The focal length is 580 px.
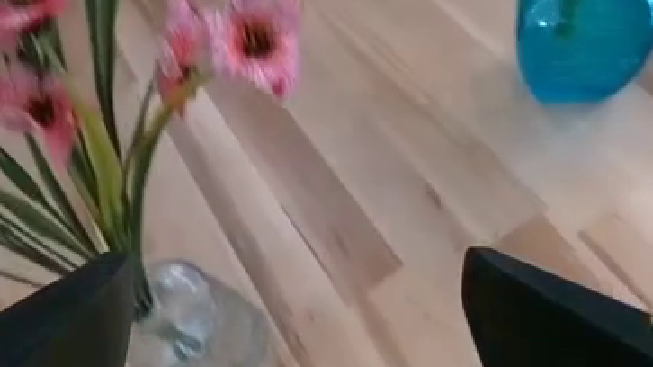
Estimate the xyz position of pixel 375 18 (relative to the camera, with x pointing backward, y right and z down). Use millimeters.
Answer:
(-451, 35, -125)

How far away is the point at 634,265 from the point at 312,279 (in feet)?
0.590

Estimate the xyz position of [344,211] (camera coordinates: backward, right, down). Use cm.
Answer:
(-39.3, 1.1, 1.8)

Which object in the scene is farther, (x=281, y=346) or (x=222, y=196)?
(x=222, y=196)

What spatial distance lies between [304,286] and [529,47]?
0.192m

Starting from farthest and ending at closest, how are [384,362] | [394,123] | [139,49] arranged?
[139,49], [394,123], [384,362]

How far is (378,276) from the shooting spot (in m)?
0.370

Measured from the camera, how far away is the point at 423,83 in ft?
1.369

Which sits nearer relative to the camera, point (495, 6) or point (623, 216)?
point (623, 216)

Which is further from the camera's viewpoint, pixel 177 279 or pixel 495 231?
pixel 495 231

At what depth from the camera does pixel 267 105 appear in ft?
1.457

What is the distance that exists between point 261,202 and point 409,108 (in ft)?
0.396

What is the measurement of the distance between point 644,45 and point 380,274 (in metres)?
0.186

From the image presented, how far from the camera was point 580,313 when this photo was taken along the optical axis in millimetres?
81

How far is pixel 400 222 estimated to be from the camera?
0.380 meters

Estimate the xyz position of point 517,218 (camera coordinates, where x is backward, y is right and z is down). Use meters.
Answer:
(-0.363, 0.111, 0.021)

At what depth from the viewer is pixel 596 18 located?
0.990 ft

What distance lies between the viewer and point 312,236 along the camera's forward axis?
39.2 cm

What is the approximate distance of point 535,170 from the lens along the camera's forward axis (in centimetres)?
37.3

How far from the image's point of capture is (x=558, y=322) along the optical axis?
0.082 m

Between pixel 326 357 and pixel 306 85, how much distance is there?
0.198 metres

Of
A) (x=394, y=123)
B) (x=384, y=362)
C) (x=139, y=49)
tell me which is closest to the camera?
(x=384, y=362)

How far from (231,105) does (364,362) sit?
21.9cm
